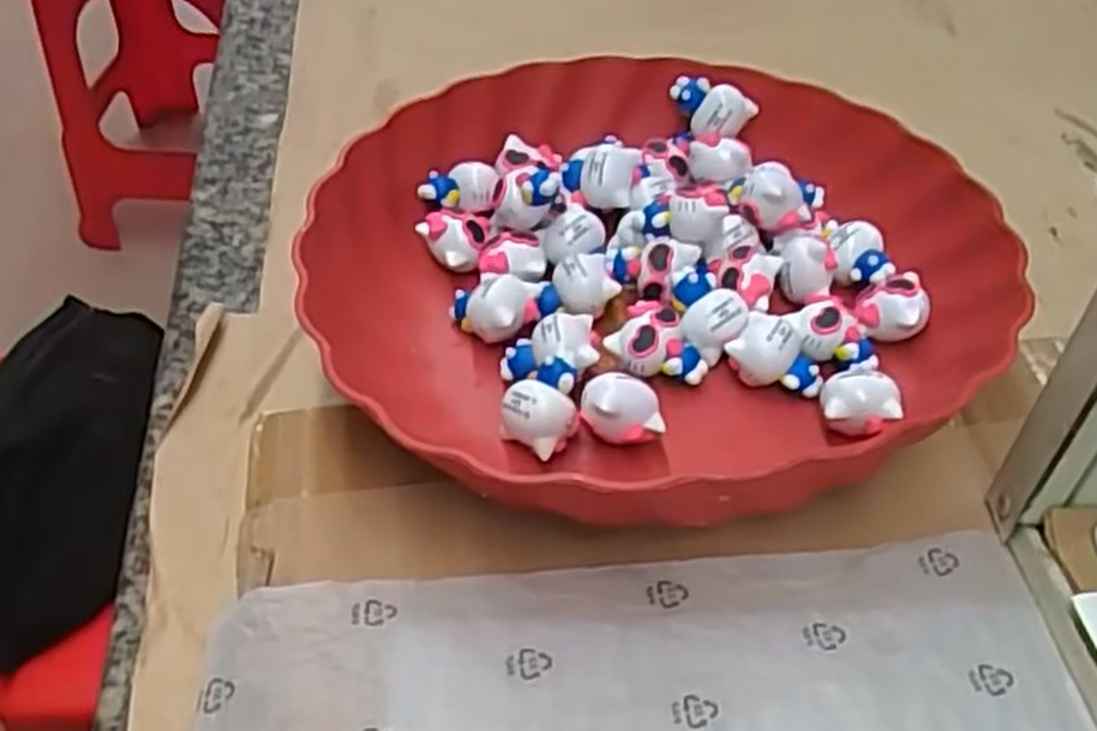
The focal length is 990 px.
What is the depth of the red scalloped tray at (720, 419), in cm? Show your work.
Edges: (295, 289), (1034, 289)
Actual size ≈ 27.0 cm
Size in the image = 1034 − 295 = 739 px
Distance from the camera = focal length × actual size / size in the image = 990 × 27.0 / 739 = 36.2 cm
